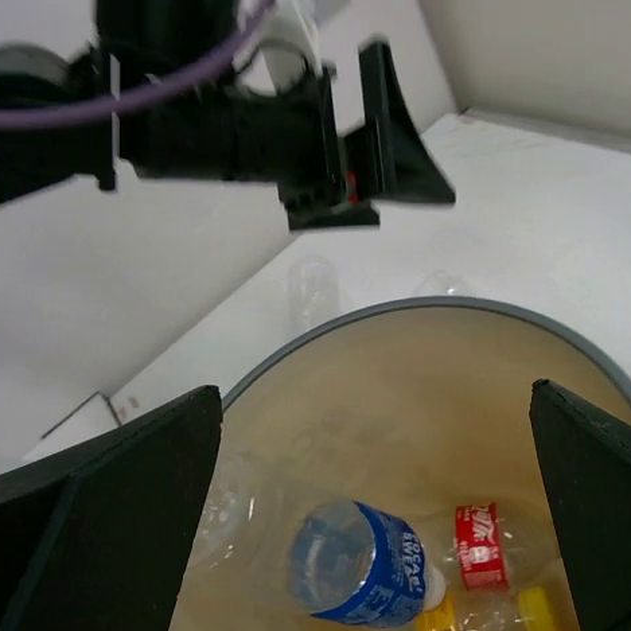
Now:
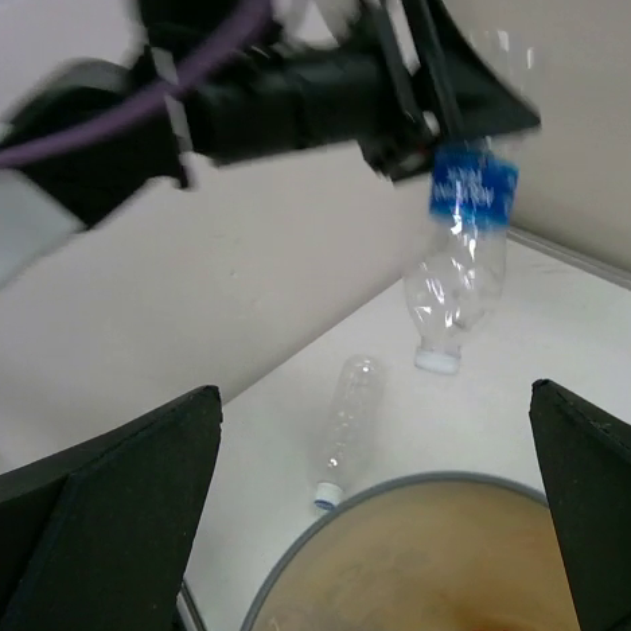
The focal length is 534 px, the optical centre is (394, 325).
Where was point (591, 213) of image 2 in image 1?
[570, 74]
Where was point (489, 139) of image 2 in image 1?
moved
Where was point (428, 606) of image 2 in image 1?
[407, 483]
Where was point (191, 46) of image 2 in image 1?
moved
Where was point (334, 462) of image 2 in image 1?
hidden
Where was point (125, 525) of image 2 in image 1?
on the gripper
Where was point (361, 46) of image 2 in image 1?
moved
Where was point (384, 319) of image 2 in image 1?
hidden
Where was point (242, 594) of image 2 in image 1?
hidden
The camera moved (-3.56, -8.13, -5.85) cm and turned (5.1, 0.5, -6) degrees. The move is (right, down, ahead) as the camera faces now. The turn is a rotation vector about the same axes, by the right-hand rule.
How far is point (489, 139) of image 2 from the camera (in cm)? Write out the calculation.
Same point in image 1: it moved, so can't triangulate
Estimated depth: about 32.0 cm
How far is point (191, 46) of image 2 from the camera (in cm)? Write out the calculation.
Same point in image 1: it moved, so can't triangulate
Estimated depth: about 25.5 cm
